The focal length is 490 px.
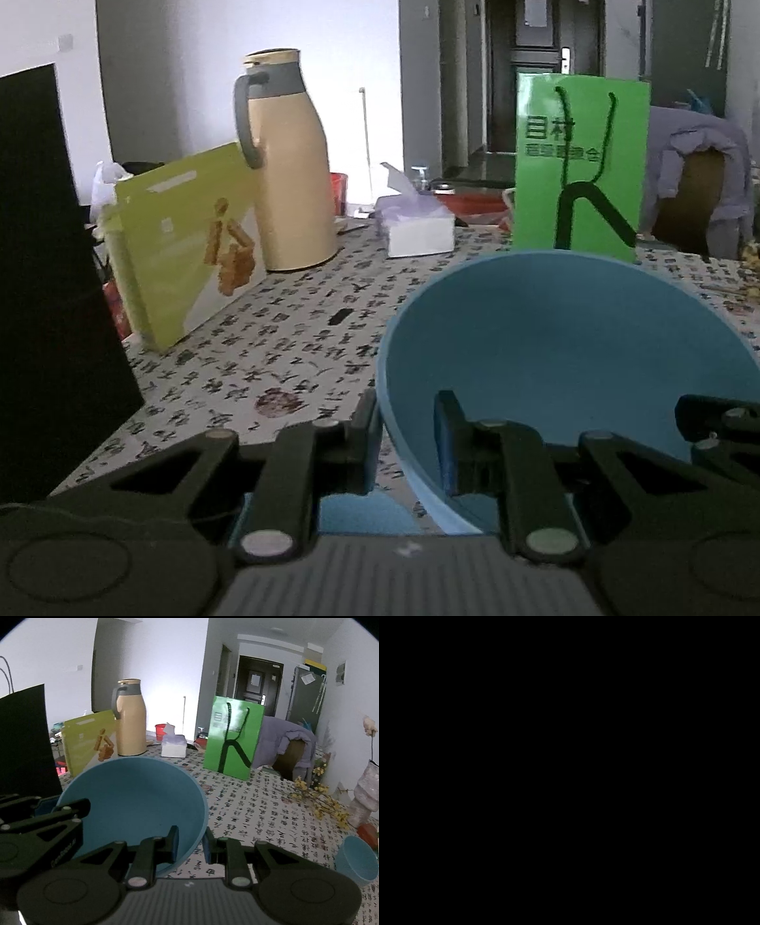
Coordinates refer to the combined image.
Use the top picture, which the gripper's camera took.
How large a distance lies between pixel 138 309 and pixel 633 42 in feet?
16.147

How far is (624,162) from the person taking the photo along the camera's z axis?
1.828ft

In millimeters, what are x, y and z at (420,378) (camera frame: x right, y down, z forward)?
(16, 28, 193)

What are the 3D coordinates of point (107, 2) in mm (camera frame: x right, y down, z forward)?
(-2485, -2642, 3201)

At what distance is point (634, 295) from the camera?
0.682 feet

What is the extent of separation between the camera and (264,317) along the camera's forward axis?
0.605m

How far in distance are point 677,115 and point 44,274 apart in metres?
1.392

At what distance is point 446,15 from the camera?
3.617 metres

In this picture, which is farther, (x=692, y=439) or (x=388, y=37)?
(x=388, y=37)

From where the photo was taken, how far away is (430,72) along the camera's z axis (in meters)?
3.182

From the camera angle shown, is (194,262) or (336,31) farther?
(336,31)

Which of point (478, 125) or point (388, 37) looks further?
point (478, 125)

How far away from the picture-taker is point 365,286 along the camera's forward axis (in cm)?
66.6

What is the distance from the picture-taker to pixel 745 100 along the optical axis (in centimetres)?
196.1

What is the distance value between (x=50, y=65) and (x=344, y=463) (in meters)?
0.393

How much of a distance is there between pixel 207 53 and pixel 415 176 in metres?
1.848

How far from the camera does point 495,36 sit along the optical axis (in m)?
4.349
